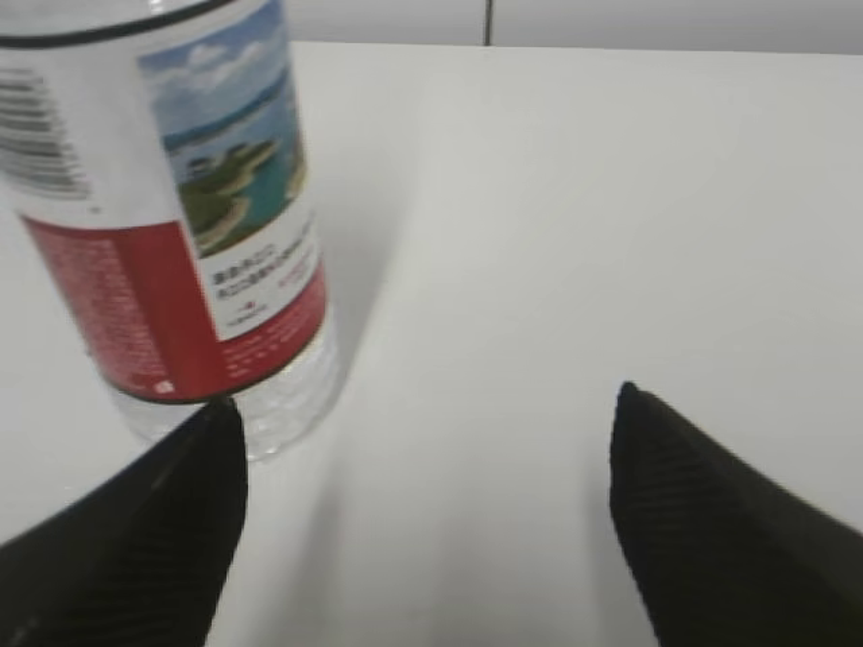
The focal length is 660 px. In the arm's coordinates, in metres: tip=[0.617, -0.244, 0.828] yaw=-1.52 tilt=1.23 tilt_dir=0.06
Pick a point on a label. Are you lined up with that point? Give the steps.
Label: at (177, 214)
Where the gripper would land if lowered vertically: (431, 577)
Error right in the image: about -0.048 m
Error up in the image: about 0.034 m
Image right, in the arm's axes = (cos(yaw), sin(yaw)) = (cos(-1.52), sin(-1.52)) = (0.051, -0.999)
Image up, in the arm's axes = (-sin(yaw), cos(yaw)) = (0.999, 0.051)
Move = error right * image right + error up * image up = -0.048 * (0.051, -0.999) + 0.034 * (0.999, 0.051) = (0.032, 0.050) m
New position = tip + move = (0.617, -0.244) + (0.032, 0.050) = (0.649, -0.194) m
Length of the move = sqrt(0.032^2 + 0.050^2) = 0.059 m
Lined up (within 0.02 m)? 0.059 >= 0.02, so no
